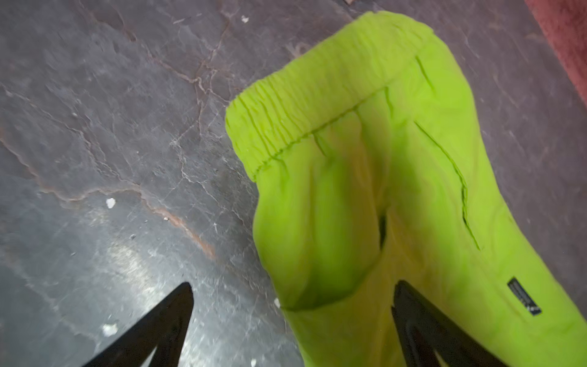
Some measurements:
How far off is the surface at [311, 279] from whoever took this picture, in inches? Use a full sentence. In camera coordinates, the surface at [311, 279] has a depth of 5.0 in.
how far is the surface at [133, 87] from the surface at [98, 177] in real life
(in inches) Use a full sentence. From the surface at [98, 177] to the surface at [133, 87] it is 2.7 in.
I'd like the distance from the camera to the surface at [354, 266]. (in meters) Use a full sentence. The camera is separated from the surface at [354, 266] by 0.129 m.
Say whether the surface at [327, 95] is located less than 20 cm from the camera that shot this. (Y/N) Y
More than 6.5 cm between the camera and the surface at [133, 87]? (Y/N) Y
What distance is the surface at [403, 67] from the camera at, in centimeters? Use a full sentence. Along the camera's viewing axis, the surface at [403, 67] is 15.3 cm out.
